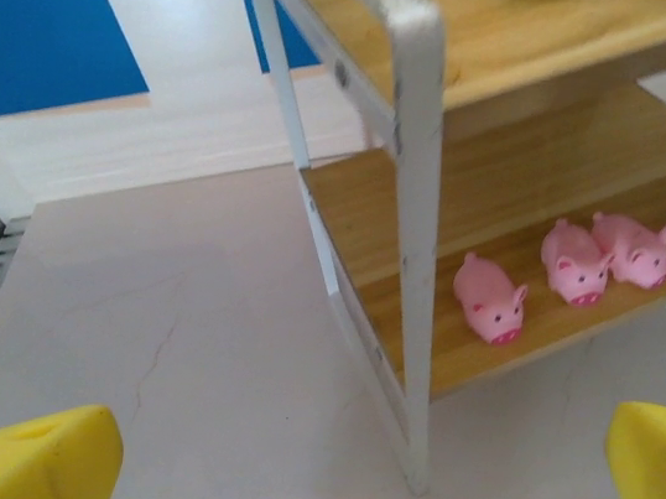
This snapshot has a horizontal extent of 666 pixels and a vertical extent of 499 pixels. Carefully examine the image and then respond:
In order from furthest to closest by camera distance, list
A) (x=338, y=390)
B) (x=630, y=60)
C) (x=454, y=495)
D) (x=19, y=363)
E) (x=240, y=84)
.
(x=240, y=84) > (x=19, y=363) > (x=338, y=390) > (x=454, y=495) > (x=630, y=60)

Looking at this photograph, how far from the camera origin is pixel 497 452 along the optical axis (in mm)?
375

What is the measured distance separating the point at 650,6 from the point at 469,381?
7.19 inches

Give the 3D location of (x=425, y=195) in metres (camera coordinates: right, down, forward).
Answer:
(0.025, -0.014, 0.129)

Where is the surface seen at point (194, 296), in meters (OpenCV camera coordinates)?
(-0.142, 0.049, 0.509)

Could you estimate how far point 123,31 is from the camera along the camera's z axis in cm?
48.5

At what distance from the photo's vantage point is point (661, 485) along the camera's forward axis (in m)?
0.076

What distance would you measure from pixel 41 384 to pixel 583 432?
48.0 centimetres

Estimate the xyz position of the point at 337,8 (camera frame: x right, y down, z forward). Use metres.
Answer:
(0.001, -0.078, 0.156)

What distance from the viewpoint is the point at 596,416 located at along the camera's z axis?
1.251ft

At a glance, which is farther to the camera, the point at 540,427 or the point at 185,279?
the point at 185,279

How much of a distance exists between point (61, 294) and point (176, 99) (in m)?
0.245

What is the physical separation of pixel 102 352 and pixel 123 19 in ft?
1.060

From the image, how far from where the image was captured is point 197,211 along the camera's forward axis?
1.941 ft

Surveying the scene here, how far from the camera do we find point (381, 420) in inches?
15.85

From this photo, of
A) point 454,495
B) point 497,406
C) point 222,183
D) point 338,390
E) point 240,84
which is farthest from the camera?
point 222,183

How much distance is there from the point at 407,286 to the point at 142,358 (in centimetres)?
38.1

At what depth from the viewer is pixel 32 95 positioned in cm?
52.4

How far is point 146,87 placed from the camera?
53.2cm

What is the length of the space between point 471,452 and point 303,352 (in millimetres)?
168

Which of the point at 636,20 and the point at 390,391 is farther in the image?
the point at 390,391

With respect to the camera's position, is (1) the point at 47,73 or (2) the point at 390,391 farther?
(1) the point at 47,73

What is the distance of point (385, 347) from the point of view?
26.7 cm
